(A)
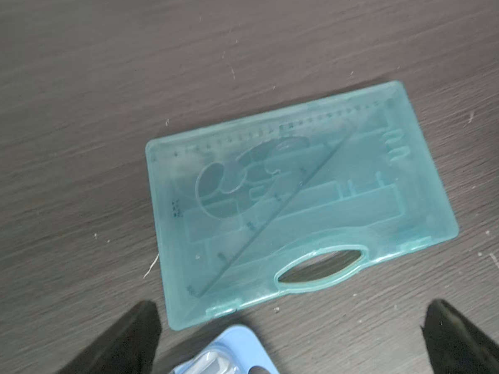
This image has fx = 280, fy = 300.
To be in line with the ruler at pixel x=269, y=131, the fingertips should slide 1.4 cm to the left.
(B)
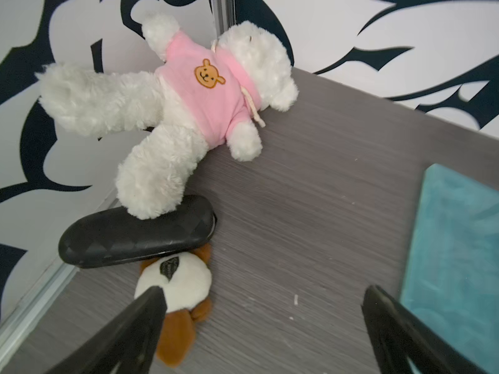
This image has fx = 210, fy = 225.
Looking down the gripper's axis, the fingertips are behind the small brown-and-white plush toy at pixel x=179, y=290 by 7.7 cm.
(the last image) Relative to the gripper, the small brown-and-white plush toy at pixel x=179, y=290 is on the left.
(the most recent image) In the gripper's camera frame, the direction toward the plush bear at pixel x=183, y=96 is up.
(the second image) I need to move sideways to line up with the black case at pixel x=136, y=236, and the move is 12.6 cm to the left.
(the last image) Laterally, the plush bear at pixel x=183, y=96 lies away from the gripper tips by 9.1 cm to the left.
